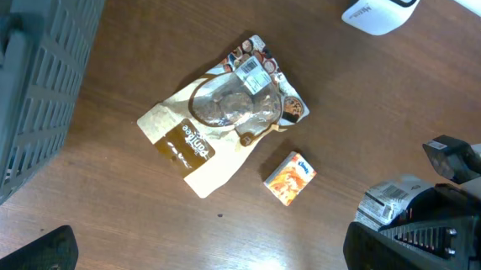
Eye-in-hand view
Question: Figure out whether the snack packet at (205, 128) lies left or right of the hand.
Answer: left

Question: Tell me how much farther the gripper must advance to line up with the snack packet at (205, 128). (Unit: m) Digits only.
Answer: 0.305

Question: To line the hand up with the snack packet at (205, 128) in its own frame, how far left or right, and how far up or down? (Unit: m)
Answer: left: 0.012, down: 0.088

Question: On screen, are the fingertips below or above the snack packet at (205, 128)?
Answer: below

